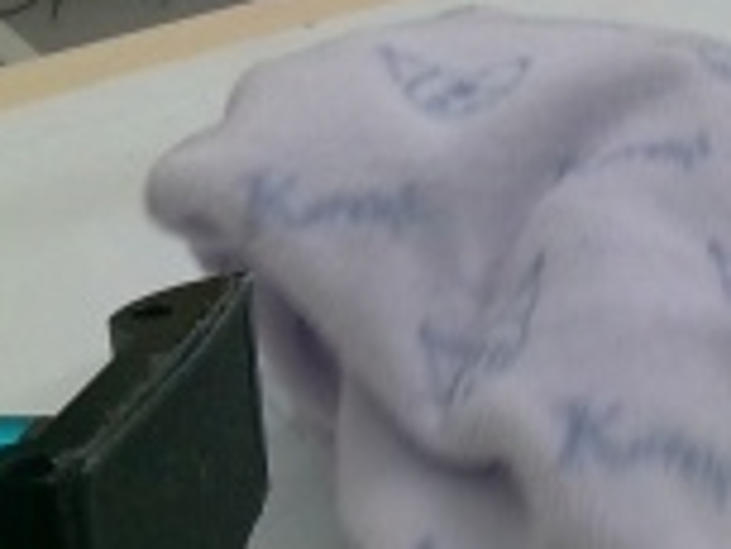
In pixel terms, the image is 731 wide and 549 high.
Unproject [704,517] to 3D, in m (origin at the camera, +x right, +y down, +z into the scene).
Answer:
(0.042, 0.030, 0.123)

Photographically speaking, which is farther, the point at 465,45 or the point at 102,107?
the point at 102,107

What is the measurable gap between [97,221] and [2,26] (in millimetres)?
1642

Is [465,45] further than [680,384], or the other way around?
[465,45]

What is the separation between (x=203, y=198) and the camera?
0.166 meters

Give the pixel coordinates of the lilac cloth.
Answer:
(633, 384)

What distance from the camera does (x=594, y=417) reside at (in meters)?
0.129

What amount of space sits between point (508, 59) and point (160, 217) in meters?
0.065

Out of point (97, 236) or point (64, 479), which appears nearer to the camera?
point (64, 479)

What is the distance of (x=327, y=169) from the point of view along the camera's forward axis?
164 millimetres

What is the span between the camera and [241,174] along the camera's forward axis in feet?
0.537

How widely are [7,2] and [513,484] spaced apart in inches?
81.99

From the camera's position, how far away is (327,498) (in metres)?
0.225

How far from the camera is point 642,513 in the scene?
0.399ft

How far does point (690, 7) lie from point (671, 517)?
37.3 centimetres

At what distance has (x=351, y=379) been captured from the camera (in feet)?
0.538

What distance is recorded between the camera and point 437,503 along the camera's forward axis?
0.484 ft

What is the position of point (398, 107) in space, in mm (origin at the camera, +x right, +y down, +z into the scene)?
(6, -28, 173)
